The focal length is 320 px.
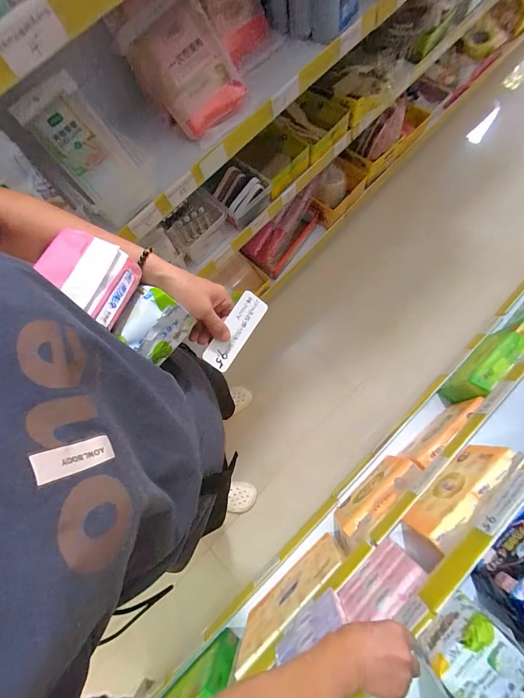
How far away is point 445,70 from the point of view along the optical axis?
1.49 m

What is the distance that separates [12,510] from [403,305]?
2272 mm

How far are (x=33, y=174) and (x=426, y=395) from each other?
130.7 cm

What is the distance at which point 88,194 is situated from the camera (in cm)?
57.3

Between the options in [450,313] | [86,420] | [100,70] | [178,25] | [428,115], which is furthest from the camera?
[450,313]

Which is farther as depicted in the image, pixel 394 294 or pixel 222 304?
pixel 394 294

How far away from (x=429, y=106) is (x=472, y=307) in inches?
42.42

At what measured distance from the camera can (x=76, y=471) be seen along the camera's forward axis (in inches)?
7.18

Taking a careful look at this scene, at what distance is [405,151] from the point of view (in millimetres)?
1503

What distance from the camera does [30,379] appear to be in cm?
17.8

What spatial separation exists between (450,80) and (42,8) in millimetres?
1884

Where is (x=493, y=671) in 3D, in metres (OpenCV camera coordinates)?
(0.262, 0.369, 0.419)

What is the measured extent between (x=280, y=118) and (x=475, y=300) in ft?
5.16

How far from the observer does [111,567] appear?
0.19m

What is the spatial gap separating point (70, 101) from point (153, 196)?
21.5cm

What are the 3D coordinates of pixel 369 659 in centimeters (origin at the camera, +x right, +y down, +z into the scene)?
(12.1, 36.2, 41.1)

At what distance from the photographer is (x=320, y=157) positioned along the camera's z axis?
1024 millimetres

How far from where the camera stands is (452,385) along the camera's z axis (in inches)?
45.04

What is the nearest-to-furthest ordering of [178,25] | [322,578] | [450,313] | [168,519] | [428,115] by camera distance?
[168,519] → [178,25] → [322,578] → [428,115] → [450,313]

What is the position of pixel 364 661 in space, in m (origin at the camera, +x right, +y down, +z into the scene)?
(0.114, 0.361, 0.408)

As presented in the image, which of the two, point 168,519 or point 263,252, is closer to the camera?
point 168,519

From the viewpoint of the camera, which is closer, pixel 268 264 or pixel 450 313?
pixel 268 264

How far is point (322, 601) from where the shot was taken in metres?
0.76
